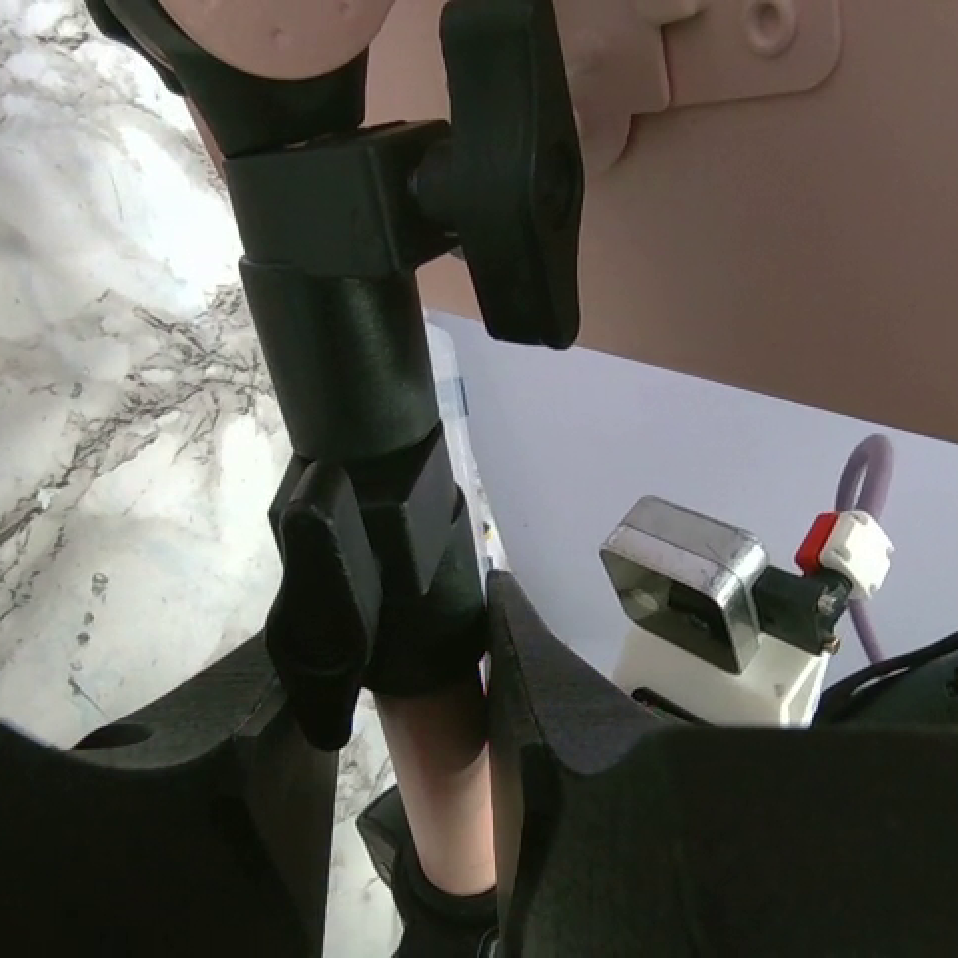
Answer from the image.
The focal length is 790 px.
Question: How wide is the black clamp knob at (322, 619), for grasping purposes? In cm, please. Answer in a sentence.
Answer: In reality, the black clamp knob at (322, 619) is 1.3 centimeters wide.

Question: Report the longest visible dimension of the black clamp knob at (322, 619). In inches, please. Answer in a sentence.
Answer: Lengthwise, the black clamp knob at (322, 619) comes in at around 1.3 inches.

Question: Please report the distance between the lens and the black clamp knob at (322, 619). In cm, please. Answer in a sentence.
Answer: The distance from the camera to the black clamp knob at (322, 619) is 9.4 centimeters.

